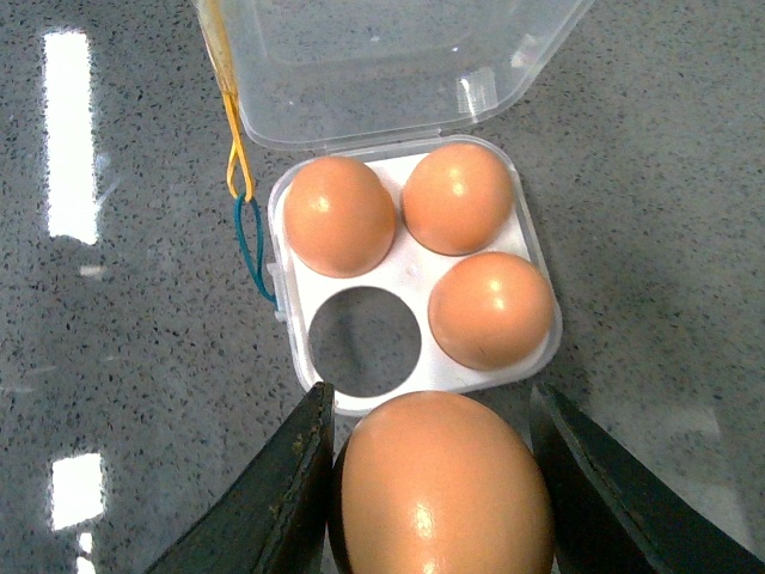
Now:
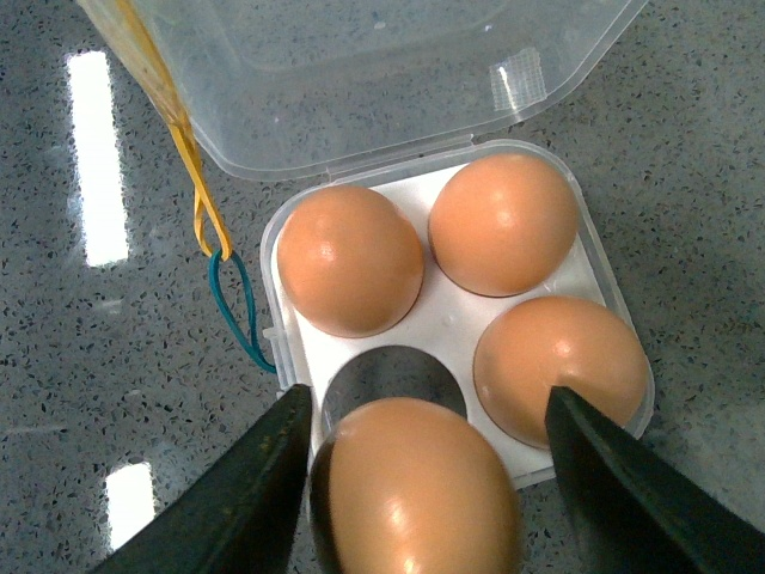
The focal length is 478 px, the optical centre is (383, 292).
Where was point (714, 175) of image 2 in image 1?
[629, 182]
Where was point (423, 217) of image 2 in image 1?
[398, 188]
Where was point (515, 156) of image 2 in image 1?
[470, 146]
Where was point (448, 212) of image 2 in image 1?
[417, 185]
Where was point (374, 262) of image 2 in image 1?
[359, 214]
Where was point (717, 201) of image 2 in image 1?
[630, 203]
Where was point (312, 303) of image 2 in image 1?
[308, 246]
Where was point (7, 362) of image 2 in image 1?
[38, 287]
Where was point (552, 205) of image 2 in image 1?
[494, 184]
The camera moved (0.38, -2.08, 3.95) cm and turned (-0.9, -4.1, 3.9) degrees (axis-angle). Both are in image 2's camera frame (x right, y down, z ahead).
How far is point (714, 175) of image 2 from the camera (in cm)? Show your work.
Match in image 1: (629, 182)
Lens distortion: small
Corrected for the turn = (629, 182) rotated by (0.9, 4.1, -3.9) degrees = (666, 151)
Disparity in x = 666 - 714 = -48 px
Pixels from centre = 666 - 383 = 283 px
Depth = (focal length * move right - pixels from centre * move ahead) / disparity = (478 * 0.38 - 283 * 3.95) / (-48) = (181.64 - 1117.85) / (-48) = -936.21 / (-48) = 19.5 cm
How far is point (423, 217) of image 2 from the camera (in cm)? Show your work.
Match in image 1: (398, 188)
Lens distortion: small
Corrected for the turn = (398, 188) rotated by (0.9, 4.1, -3.9) degrees = (425, 178)
Disparity in y = 178 - 217 = -39 px
Pixels from centre = 178 - 292 = -114 px
Depth = (focal length * move down - pixels from centre * move ahead) / disparity = (478 * (-2.08) - (-114) * 3.95) / (-39) = (-994.24 - (-450.3)) / (-39) = -543.94 / (-39) = 13.9 cm
